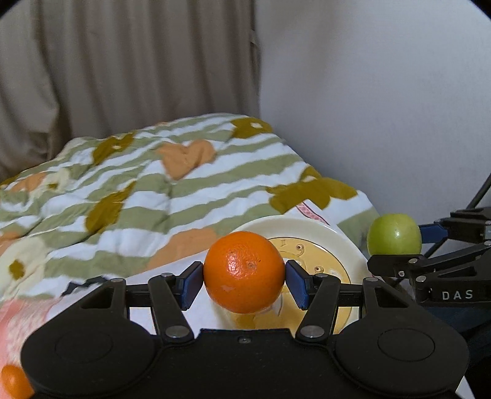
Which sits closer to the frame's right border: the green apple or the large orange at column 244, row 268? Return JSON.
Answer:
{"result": "the green apple"}
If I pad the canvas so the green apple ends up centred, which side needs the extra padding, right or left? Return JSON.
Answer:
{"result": "right"}
